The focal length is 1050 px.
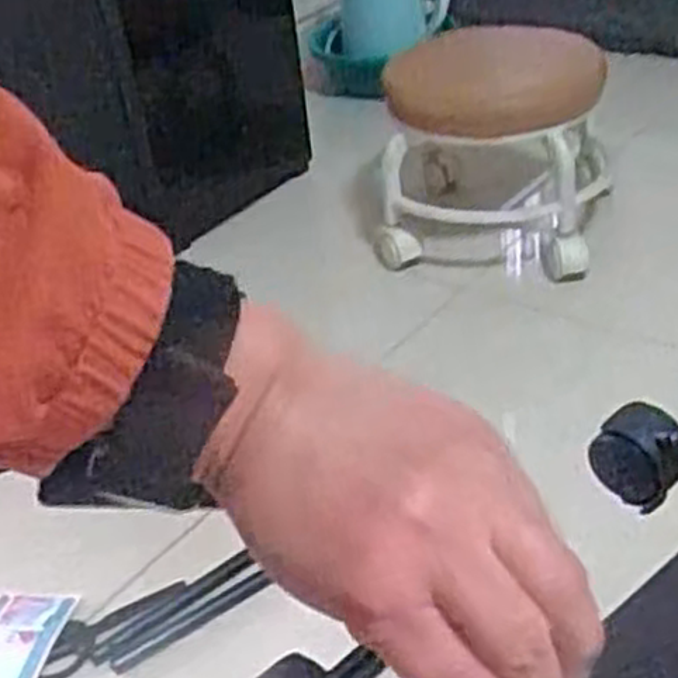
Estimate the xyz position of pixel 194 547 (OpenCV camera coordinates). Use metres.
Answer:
(-0.135, 0.195, 0.972)

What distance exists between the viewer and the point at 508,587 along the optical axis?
264mm

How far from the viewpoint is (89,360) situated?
0.877ft

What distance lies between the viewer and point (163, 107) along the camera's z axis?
168.2cm

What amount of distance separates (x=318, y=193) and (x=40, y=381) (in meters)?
1.349

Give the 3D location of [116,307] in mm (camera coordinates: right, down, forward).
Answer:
(-56, -8, 267)

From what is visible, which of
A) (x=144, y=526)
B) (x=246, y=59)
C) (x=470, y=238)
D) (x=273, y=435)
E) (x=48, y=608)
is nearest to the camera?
(x=273, y=435)

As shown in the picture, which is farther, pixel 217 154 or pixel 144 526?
pixel 217 154

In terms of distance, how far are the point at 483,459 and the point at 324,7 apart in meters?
1.959

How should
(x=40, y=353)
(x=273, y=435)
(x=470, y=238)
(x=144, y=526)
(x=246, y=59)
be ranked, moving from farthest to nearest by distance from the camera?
(x=246, y=59)
(x=470, y=238)
(x=144, y=526)
(x=273, y=435)
(x=40, y=353)

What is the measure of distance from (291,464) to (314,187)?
137.2 centimetres

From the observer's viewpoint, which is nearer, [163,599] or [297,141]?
[163,599]

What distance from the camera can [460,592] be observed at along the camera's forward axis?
0.259m

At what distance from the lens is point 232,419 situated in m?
0.294

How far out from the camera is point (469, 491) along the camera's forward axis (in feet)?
0.870

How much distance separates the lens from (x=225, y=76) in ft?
5.378

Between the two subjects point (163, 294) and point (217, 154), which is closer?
point (163, 294)

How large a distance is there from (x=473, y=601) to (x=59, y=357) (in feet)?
0.394

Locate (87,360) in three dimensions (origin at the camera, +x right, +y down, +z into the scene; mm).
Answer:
(-64, 6, 267)

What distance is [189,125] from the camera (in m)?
1.683

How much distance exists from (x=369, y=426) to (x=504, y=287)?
116.6 cm

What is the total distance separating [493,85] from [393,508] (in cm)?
117.8

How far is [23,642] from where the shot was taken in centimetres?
90.1
